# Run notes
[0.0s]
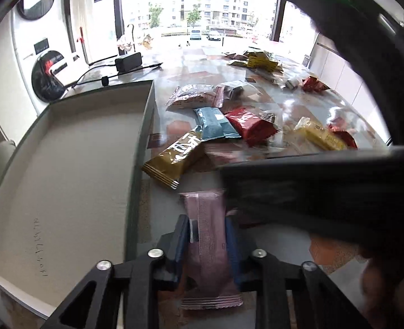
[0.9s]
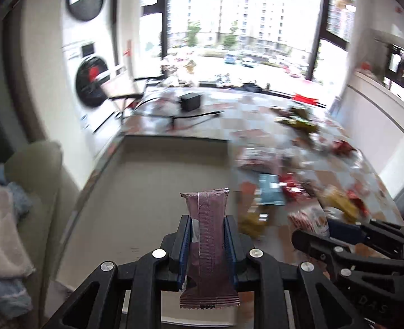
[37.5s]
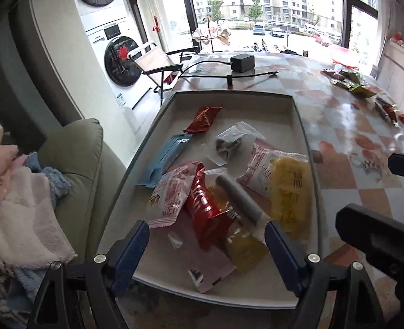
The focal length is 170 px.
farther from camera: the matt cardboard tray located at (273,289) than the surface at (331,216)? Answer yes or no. No.
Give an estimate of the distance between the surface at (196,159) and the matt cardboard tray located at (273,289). 7.1 inches.
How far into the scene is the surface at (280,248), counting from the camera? 3.0 inches.
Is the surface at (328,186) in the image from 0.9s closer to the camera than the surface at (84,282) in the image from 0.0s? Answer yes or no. No.
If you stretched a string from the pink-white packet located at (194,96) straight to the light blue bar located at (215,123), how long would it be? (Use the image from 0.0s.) 3.2 inches.
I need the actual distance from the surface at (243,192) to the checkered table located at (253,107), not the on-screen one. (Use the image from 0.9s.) 14.6 inches.
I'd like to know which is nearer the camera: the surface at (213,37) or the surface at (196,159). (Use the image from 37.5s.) The surface at (196,159).
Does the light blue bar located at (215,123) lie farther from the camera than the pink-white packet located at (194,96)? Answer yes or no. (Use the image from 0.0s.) No.
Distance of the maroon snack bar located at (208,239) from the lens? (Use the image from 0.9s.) 4.2 inches.
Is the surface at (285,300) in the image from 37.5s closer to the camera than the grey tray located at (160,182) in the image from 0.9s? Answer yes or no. Yes.
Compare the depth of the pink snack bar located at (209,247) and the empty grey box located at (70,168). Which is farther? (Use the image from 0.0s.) The empty grey box.
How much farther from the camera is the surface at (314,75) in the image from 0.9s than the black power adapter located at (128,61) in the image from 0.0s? 49.8 inches.
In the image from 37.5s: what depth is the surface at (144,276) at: 5.6 inches.
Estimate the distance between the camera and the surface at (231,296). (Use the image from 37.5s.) 4.7 inches.
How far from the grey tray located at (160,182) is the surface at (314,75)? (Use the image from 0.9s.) 91.4 inches.
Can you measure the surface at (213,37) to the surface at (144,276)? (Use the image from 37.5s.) 69.6 inches.
